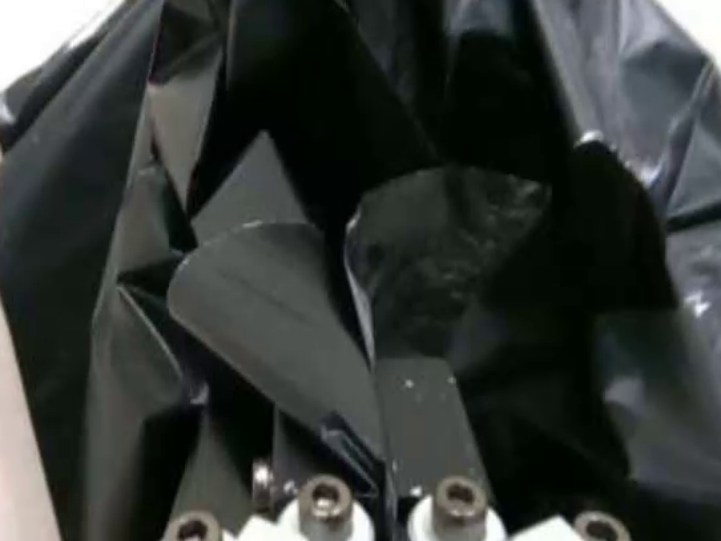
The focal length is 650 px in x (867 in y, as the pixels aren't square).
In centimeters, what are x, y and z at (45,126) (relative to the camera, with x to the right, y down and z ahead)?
(-11.2, -3.8, 22.6)

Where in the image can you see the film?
[284, 313]

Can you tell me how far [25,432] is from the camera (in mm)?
251

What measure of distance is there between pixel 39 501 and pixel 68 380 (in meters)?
0.058

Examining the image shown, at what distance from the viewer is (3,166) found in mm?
228

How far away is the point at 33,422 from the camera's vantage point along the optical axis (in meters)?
0.228

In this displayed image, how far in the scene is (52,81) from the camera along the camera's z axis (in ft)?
0.755

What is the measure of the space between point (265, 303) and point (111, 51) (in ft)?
0.414

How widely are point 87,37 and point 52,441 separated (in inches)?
4.46

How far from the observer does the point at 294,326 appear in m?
0.139

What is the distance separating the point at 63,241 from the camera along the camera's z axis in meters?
0.223

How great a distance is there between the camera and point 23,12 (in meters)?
0.240

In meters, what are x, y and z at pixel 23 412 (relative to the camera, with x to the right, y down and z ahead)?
(-0.137, 0.043, 0.250)

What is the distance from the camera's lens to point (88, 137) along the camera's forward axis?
0.225 metres
